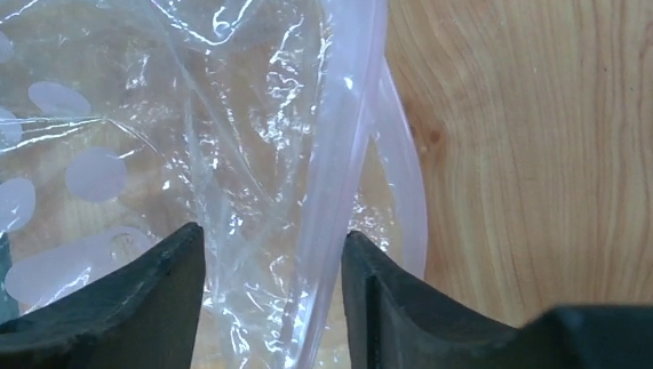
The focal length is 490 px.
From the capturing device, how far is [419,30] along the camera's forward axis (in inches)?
9.02

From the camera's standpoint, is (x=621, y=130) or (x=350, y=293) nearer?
(x=350, y=293)

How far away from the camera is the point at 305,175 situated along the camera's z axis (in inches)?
9.38

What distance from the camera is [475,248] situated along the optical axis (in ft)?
0.73

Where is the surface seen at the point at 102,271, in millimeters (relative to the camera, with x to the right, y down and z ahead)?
(-132, 51, 280)

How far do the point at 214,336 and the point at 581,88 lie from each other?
0.21 metres

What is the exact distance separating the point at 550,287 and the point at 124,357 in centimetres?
18.6

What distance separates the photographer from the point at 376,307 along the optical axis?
0.09m

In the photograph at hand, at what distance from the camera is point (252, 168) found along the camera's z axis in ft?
0.82

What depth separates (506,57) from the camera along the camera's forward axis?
218mm

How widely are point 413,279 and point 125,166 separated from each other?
225 mm

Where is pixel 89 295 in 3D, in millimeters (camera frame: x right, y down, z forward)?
(-45, 21, 89)

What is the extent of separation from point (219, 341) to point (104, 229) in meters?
0.10

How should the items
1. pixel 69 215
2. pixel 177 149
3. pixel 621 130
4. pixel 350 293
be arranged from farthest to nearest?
pixel 69 215
pixel 177 149
pixel 621 130
pixel 350 293

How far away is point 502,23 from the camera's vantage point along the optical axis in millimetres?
218

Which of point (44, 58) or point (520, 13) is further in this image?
point (44, 58)

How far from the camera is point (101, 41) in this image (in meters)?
0.28
